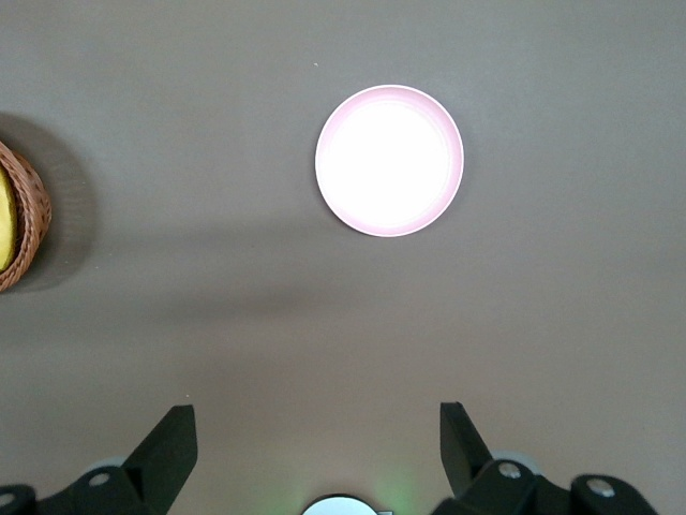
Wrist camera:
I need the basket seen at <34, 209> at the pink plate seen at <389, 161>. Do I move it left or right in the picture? Right.
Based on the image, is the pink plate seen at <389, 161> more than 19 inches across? No.
